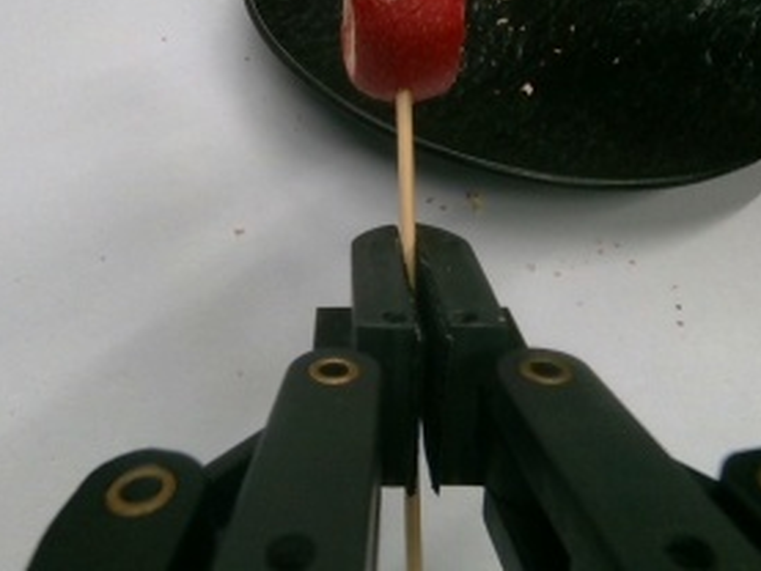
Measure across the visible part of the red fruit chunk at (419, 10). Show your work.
True size: about 2.0 cm
Edge pixels: (344, 10), (462, 10)
Size in pixels = 462 - 344 = 118 px
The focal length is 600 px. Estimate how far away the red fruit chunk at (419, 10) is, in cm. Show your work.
Distance from the camera = focal length * true size / size in pixels = 600 * 2.0 / 118 = 10.2 cm
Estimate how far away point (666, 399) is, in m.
0.15
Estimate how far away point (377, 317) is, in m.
0.08
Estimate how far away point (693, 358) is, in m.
0.16
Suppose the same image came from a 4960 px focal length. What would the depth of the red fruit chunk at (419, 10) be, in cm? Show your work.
Distance from the camera = focal length * true size / size in pixels = 4960 * 2.0 / 118 = 84.1 cm
